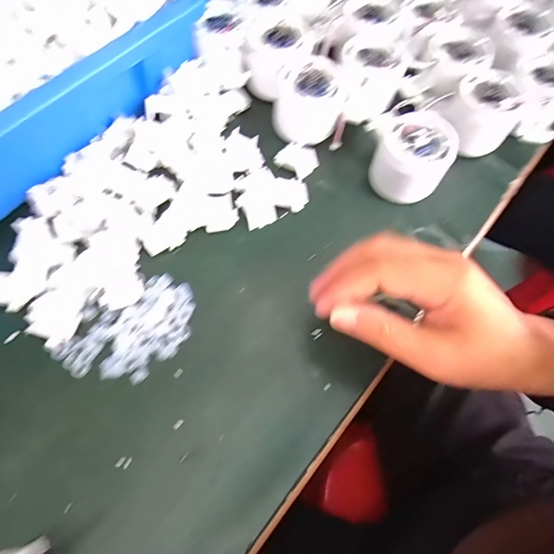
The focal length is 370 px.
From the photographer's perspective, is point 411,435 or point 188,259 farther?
point 411,435

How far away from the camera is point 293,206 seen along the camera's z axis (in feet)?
1.05

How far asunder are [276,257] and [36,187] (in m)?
0.20

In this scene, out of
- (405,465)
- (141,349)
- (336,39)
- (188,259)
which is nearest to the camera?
(141,349)

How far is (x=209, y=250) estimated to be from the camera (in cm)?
31.8

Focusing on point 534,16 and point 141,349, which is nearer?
point 141,349

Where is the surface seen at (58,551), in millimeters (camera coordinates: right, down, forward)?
(-129, 162, 220)

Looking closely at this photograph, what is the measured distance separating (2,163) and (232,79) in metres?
0.21

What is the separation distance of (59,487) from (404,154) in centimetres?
33.8

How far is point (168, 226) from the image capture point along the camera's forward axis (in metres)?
0.31

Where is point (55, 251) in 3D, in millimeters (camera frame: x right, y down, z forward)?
(-177, -20, 299)

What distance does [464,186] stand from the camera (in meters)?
0.34

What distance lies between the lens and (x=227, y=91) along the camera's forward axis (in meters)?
0.36

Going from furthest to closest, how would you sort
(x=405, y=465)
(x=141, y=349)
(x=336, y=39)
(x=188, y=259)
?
(x=405, y=465)
(x=336, y=39)
(x=188, y=259)
(x=141, y=349)

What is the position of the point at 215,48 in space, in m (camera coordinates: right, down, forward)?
(-0.058, -0.216, 0.352)

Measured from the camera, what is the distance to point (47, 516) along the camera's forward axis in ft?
0.75

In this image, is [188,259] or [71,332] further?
[188,259]

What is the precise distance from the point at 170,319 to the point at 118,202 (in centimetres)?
11.7

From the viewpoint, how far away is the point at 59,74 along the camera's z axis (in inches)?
11.00

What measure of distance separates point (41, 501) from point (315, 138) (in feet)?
1.13

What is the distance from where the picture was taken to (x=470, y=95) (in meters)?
0.32

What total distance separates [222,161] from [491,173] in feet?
0.82

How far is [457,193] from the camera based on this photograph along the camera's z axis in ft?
1.09
